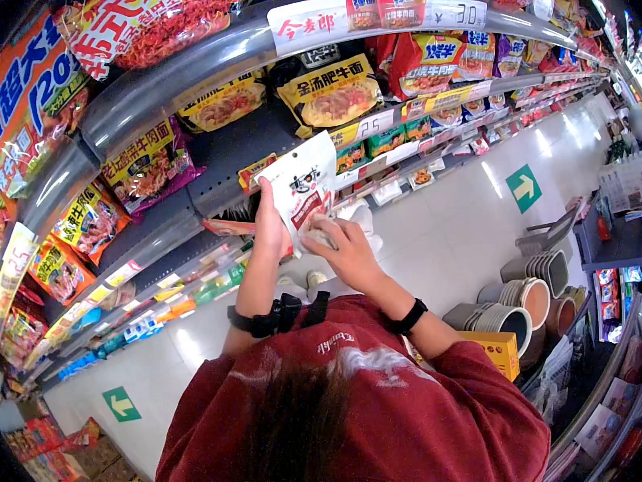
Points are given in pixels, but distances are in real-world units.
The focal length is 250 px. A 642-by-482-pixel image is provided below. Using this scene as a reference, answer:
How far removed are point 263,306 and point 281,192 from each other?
0.513 ft

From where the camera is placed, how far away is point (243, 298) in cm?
31.5

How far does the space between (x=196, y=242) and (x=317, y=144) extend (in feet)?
1.459

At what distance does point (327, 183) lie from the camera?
387mm

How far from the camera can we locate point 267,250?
1.009 feet

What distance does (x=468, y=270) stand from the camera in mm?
1361

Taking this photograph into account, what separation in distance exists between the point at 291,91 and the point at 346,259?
0.266 metres

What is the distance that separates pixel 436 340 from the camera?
33.0cm

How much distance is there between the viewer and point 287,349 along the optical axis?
0.299m

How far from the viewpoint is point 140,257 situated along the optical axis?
1.163 ft

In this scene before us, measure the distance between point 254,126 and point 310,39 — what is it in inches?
9.54

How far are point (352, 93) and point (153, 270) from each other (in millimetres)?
652

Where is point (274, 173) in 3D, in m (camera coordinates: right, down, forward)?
(-0.061, -0.088, 0.312)

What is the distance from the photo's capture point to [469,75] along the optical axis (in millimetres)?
391

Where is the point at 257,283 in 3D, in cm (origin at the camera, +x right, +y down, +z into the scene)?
(-8.3, 5.5, 31.3)

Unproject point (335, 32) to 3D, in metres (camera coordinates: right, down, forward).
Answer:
(0.012, -0.183, 0.159)

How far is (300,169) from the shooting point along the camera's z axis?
0.329 meters
